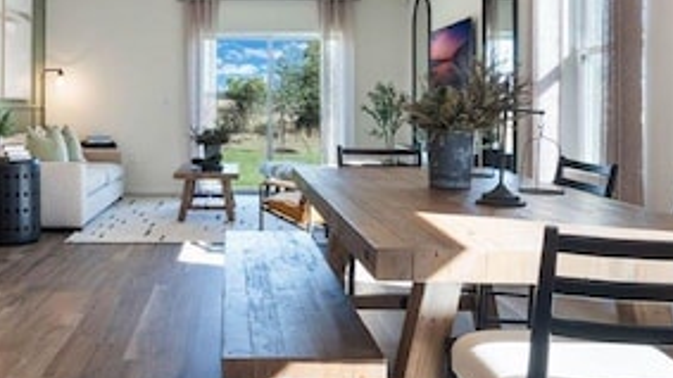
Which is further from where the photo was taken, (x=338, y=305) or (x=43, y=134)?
(x=43, y=134)

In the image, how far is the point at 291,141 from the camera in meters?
8.75

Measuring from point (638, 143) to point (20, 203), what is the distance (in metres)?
4.19

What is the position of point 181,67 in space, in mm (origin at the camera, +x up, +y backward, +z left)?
(1435, -8288, 1839)

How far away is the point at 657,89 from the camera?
367 centimetres

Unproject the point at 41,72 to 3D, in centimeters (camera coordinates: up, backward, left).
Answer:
(135, -792, 345)

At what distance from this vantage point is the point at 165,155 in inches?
329

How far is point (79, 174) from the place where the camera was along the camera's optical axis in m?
5.96

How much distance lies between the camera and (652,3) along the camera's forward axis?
12.0ft

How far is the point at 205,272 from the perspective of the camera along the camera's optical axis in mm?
4662

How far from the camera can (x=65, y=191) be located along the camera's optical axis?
19.5ft

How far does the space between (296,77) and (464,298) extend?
581 cm

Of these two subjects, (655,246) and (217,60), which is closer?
(655,246)

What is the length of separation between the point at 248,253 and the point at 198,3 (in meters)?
5.85

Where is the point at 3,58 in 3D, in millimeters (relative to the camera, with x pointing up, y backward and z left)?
(1280, -6620, 3288)

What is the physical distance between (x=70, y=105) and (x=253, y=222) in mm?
3095

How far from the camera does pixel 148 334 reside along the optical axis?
3.39 metres

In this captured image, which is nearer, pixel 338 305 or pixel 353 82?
pixel 338 305

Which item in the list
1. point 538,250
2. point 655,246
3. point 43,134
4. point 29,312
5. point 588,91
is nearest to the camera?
point 655,246

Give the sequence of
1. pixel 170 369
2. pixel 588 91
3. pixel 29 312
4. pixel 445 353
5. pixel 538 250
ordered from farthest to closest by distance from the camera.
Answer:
1. pixel 588 91
2. pixel 29 312
3. pixel 170 369
4. pixel 445 353
5. pixel 538 250

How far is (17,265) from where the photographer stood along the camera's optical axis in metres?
4.70

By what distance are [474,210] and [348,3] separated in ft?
21.6

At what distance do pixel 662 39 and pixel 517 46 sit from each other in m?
1.65
